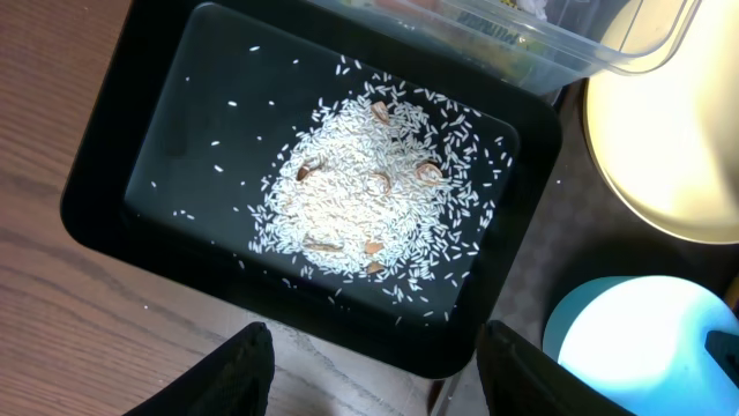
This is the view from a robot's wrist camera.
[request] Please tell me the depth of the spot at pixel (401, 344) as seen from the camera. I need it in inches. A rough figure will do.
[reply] Roughly 10 in from the viewpoint.
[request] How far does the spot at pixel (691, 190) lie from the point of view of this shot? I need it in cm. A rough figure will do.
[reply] Close to 26 cm.
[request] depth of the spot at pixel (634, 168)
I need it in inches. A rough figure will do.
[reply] Around 10 in.
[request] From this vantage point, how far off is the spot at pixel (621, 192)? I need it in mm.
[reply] Its depth is about 262 mm.
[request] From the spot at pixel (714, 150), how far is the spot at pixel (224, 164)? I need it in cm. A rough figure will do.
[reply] 35 cm
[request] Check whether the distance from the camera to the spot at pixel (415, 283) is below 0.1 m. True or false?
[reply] false
